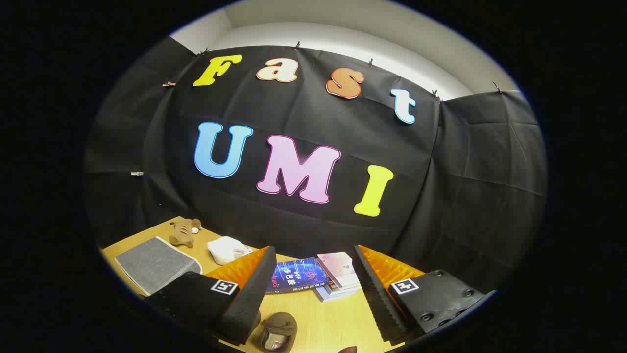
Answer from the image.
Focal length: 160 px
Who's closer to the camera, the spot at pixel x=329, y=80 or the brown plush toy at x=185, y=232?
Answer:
Pretty sure it's the brown plush toy at x=185, y=232.
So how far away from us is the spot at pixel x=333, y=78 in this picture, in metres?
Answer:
Looks like 0.709 metres.
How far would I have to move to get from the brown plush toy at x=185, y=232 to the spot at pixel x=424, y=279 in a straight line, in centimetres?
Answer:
Roughly 83.2 centimetres.
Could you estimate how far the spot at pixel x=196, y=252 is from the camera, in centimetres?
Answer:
48.3 centimetres from the camera.
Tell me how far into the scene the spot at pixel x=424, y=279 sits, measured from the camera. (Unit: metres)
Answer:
Somewhere near 0.063 metres.
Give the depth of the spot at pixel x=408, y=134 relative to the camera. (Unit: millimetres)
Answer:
It's 792 millimetres away.
